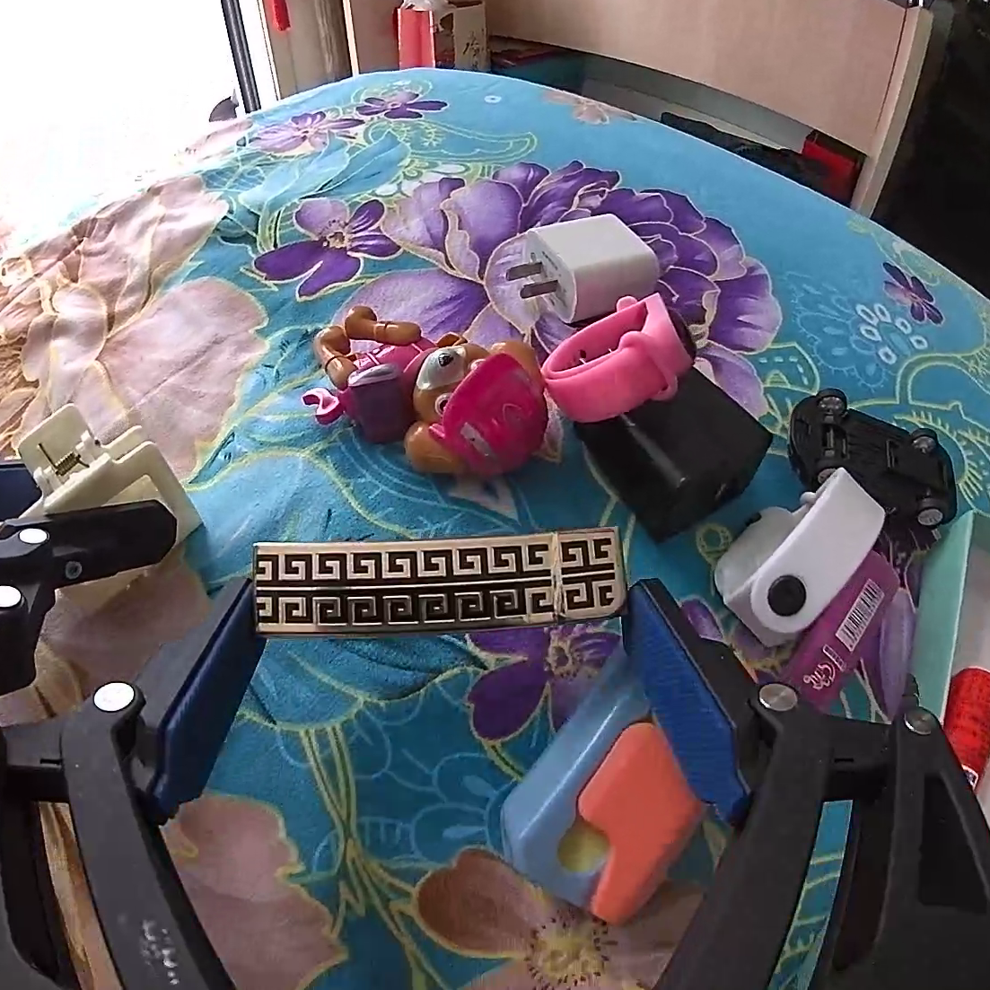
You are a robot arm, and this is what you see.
Query: If the white charger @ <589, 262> gets picked up only if it is not farther from the camera than the patterned gold bar, does the white charger get picked up?
Result: no
Query: If the patterned gold bar is going to bump into the black block @ <678, 457> by moving sideways, it has to move which way in the picture, right or left?
Result: right
Query: If a caption for this image read 'the patterned gold bar is on the left, the black block @ <678, 457> is on the right', would the caption contain an error?
Result: no
Query: Suppose the patterned gold bar and the white charger were shifted, keeping their distances from the camera, so it looked straight through both. Which would be in front, the patterned gold bar or the white charger?
Result: the patterned gold bar
